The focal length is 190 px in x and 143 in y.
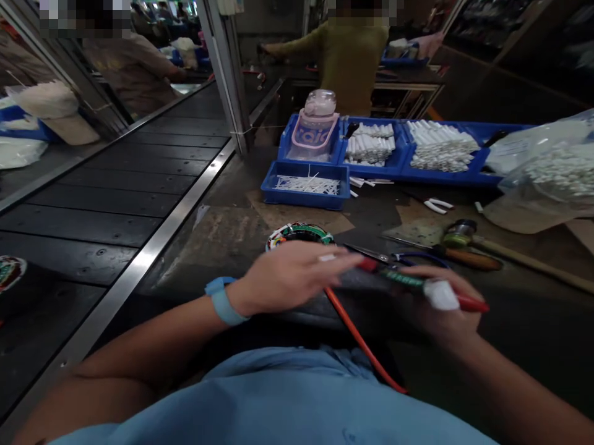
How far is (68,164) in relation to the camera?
22.00 inches

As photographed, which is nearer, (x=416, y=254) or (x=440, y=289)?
(x=440, y=289)

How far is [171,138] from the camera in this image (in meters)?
0.69

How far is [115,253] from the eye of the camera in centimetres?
37.1

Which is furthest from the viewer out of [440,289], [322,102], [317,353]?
[322,102]

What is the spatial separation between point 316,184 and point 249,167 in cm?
22.3

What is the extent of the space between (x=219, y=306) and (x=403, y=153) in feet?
1.88

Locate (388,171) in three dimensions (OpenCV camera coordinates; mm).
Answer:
(228, -171, 515)

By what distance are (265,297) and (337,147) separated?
1.595 ft

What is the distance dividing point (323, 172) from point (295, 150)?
5.97 inches

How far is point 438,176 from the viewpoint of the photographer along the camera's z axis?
518 mm

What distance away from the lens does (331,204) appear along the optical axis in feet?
1.47

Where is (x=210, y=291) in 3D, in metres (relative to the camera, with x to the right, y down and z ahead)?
(-0.102, 0.108, 0.221)

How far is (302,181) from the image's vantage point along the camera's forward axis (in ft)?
1.70

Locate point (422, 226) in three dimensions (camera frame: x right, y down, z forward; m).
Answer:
(0.273, 0.012, 0.457)

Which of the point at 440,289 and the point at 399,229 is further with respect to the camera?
the point at 399,229

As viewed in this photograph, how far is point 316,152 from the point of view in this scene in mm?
545

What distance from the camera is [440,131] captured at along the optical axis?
1.603ft

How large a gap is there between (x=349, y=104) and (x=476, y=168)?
1028 mm

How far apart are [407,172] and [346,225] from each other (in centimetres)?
24.6

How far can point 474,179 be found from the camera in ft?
1.70

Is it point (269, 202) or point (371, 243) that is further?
point (269, 202)

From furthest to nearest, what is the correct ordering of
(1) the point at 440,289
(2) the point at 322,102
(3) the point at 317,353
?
(2) the point at 322,102
(3) the point at 317,353
(1) the point at 440,289
